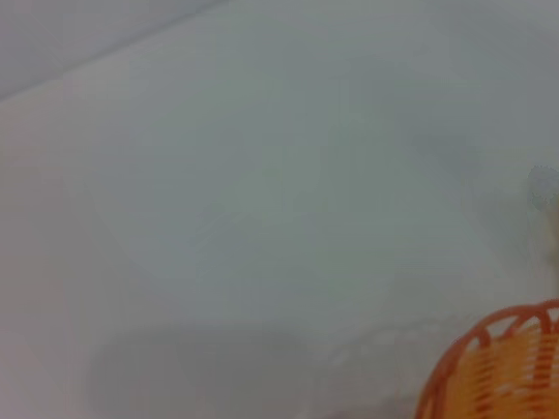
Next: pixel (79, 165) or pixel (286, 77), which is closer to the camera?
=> Pixel (79, 165), by the look of it.
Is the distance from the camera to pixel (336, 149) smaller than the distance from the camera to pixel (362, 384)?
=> No
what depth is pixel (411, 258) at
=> 36.8 centimeters, roughly.
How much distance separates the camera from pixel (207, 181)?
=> It's 37.8 centimeters away.
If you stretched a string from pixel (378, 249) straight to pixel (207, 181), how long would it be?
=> Around 10.8 centimeters.
